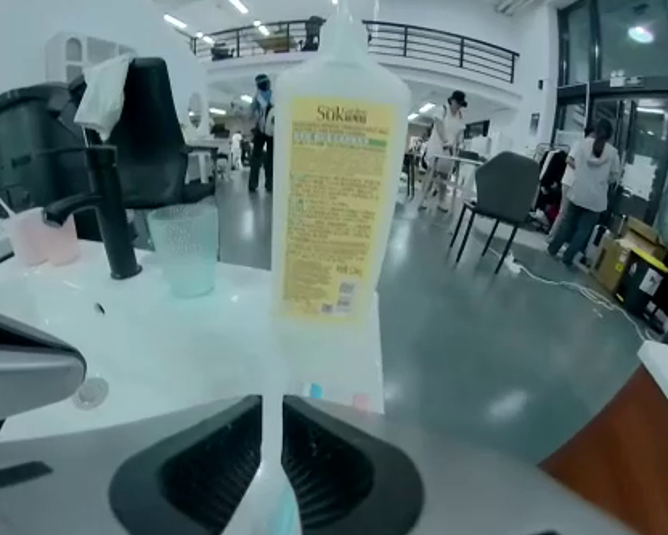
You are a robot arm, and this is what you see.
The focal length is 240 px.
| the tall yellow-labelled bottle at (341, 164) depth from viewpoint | 165 mm |
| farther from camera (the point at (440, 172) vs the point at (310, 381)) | The point at (440, 172) |
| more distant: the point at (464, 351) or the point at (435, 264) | The point at (435, 264) |
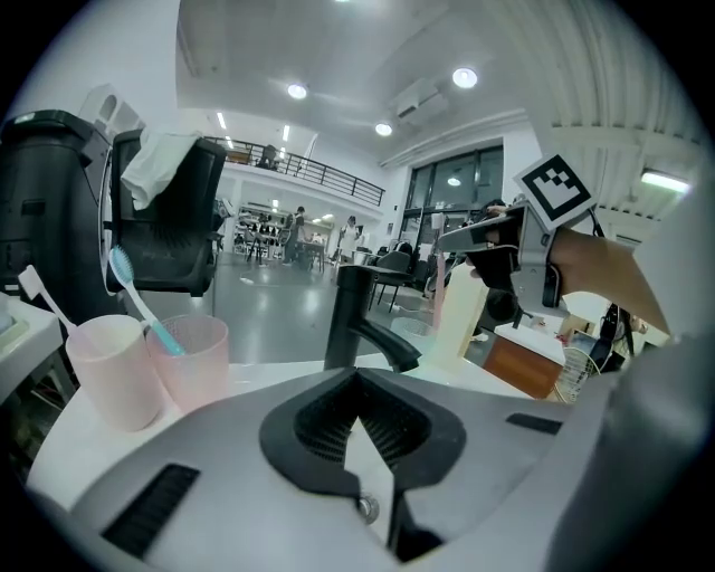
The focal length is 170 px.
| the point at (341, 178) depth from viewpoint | 5462 mm |
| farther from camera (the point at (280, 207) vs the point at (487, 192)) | The point at (280, 207) |
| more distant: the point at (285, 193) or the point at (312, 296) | The point at (285, 193) |
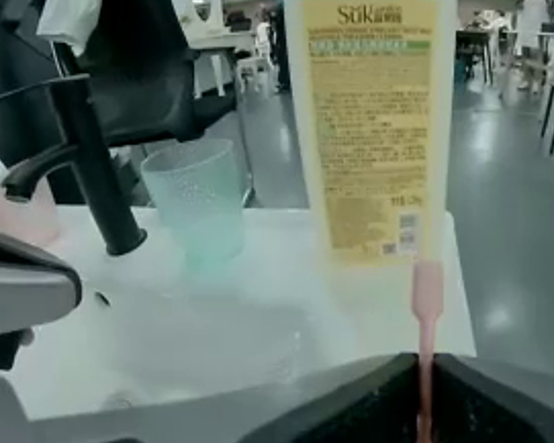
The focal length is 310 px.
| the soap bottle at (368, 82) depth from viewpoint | 153 mm |
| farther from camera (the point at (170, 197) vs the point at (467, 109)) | The point at (467, 109) |
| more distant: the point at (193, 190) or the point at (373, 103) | The point at (193, 190) |
